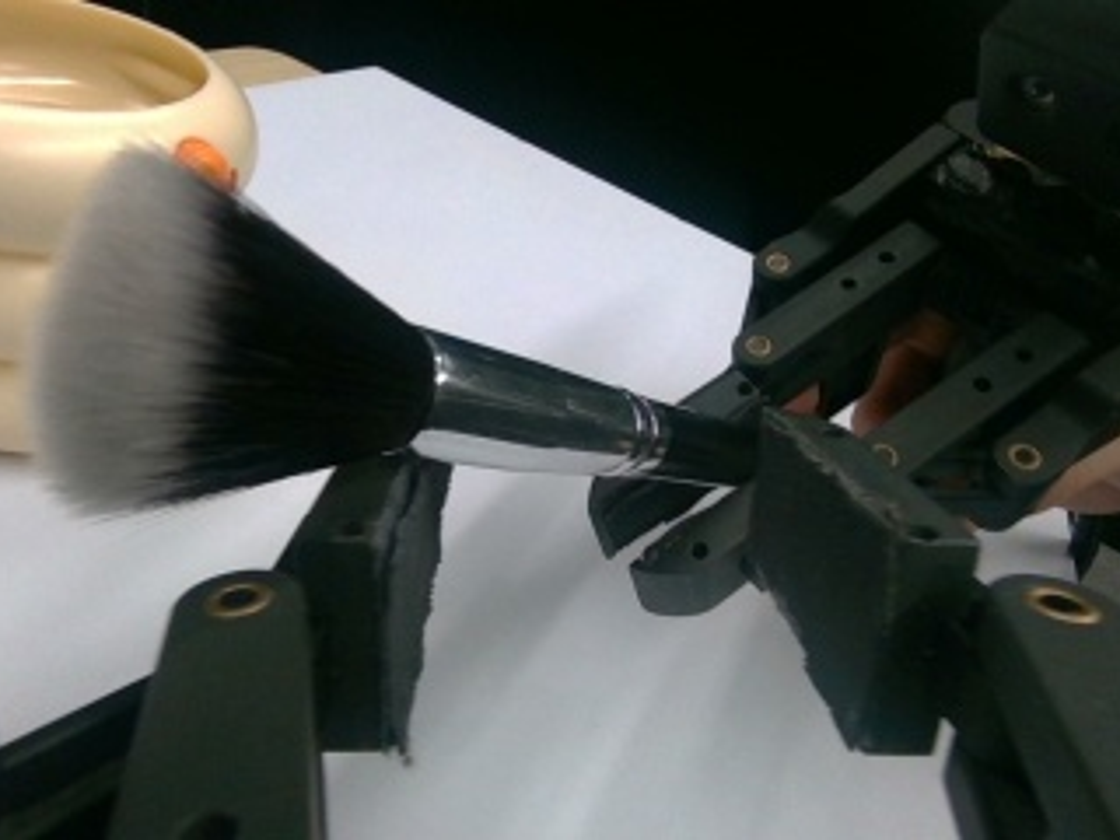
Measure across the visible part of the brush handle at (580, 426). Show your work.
True size ≈ 1.1 cm
Edges: (567, 473), (593, 382)
Size in pixels = √((593 - 567)² + (473 - 382)²) = 95 px
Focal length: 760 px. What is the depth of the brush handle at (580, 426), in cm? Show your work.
Distance from the camera = focal length · true size / size in pixels = 760 · 1.1 / 95 = 8.8 cm
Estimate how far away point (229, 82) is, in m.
0.21
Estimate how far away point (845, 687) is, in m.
0.08
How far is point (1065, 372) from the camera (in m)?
0.14
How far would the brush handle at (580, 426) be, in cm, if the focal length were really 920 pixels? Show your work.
Distance from the camera = focal length · true size / size in pixels = 920 · 1.1 / 95 = 10.7 cm
